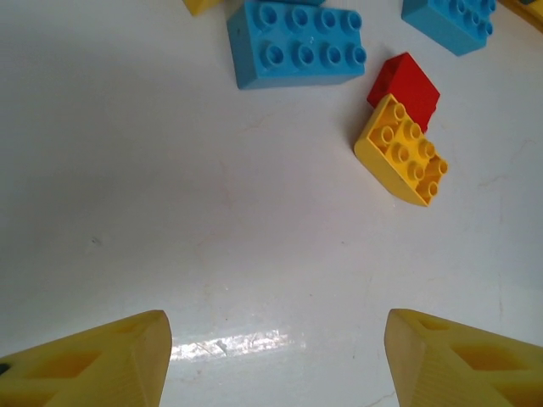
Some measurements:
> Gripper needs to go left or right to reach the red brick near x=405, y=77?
right
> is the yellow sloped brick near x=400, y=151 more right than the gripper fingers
Yes
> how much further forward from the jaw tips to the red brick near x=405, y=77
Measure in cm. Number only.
13.3
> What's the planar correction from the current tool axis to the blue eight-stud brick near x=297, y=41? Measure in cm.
0.9 right, then 7.3 up
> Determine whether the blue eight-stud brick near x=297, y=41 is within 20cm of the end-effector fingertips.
Yes
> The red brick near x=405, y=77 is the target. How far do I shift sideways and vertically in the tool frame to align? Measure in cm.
7.4 right, then 5.5 up
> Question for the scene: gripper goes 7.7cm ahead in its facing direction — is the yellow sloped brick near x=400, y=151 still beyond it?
Yes
